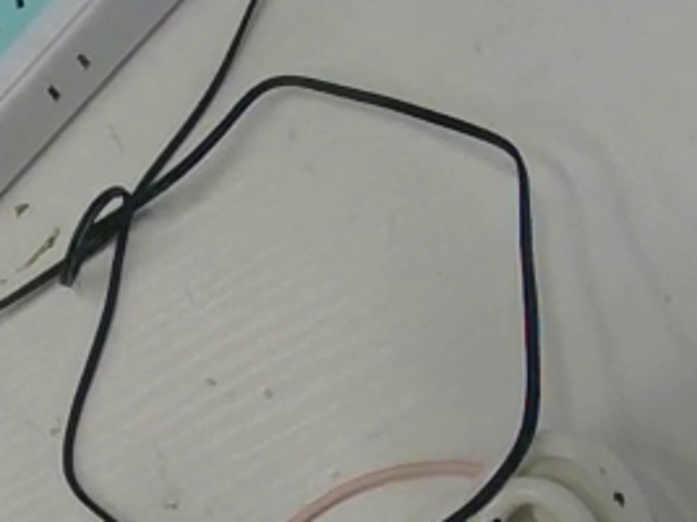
[INFO] camera range to pixel 338,356: 30.1 cm.
[INFO] depth reading for pixel 505,489: 24.5 cm.
[INFO] distance from camera to pixel 489,374: 29.1 cm.
